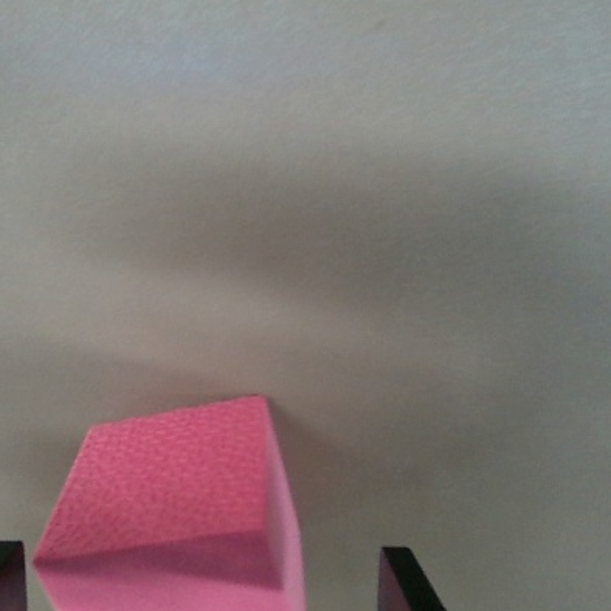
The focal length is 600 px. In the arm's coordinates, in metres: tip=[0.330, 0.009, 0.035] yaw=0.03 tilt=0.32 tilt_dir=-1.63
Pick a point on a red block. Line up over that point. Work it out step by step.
Red block: at (180, 568)
Going straight down, the gripper lands at: (202, 576)
Offset right in the image ≈ -0.002 m
Offset up in the image ≈ 0.022 m
Image right, in the arm's axes = (cos(yaw), sin(yaw)) = (cos(0.03), sin(0.03)) = (1.000, 0.030)
Image up, in the arm's axes = (-sin(yaw), cos(yaw)) = (-0.030, 1.000)
Move = offset right × image right + offset up × image up = -0.002 × (1.000, 0.030) + 0.022 × (-0.030, 1.000) = (-0.003, 0.022) m
New position = tip + move = (0.330, 0.009) + (-0.003, 0.022) = (0.327, 0.031) m
Distance to move = √((-0.003)² + 0.022²) = 0.022 m
Lined up before the move (within 0.02 m)? 0.022 ≥ 0.02, so no
